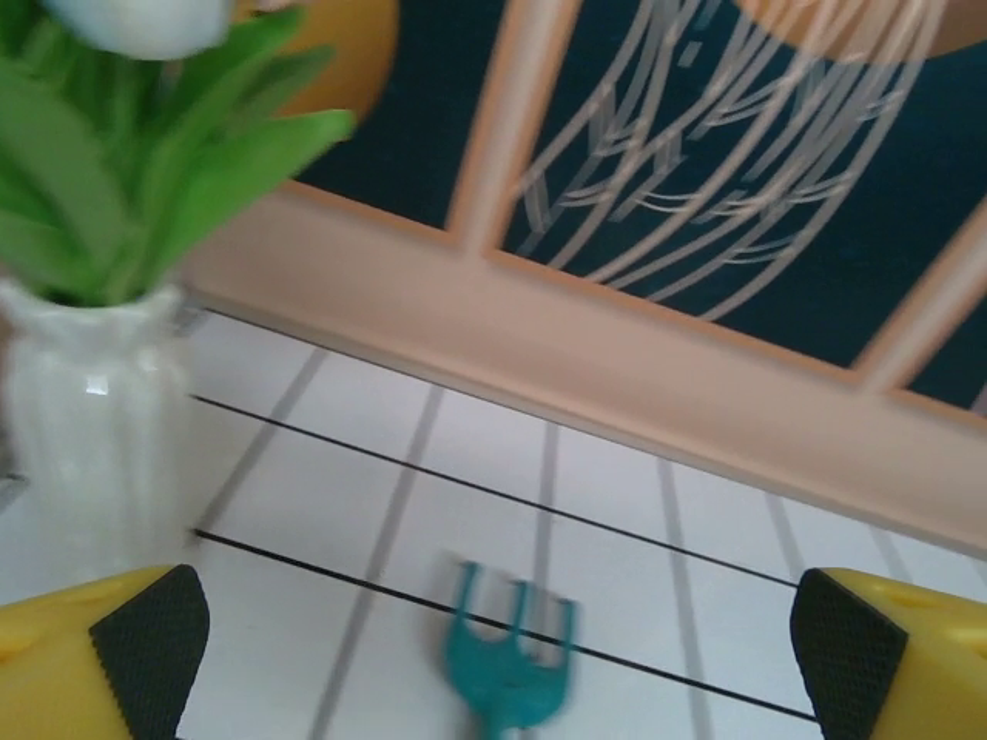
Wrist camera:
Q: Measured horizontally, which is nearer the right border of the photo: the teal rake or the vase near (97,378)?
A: the teal rake
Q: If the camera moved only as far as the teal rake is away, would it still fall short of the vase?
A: no
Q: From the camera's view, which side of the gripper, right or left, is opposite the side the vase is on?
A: right
